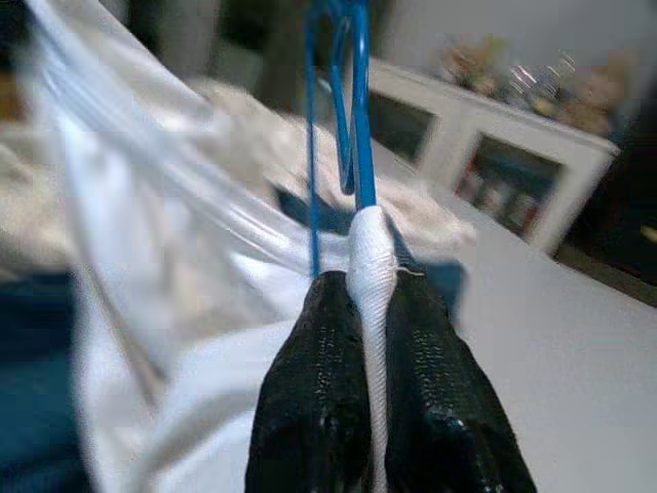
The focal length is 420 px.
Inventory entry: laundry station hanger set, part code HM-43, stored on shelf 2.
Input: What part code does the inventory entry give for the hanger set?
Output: HM-43
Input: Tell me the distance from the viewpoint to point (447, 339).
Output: 7 cm
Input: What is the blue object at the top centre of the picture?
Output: A clothes hanger
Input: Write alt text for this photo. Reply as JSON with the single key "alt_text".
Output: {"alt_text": "A black two-fingered gripper pinching white fabric beside a blue hanger, with a pile of clothes on a white surface and a white cabinet in the background."}
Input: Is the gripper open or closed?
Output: Closed, pinching white fabric
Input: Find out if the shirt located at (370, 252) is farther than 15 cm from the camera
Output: No
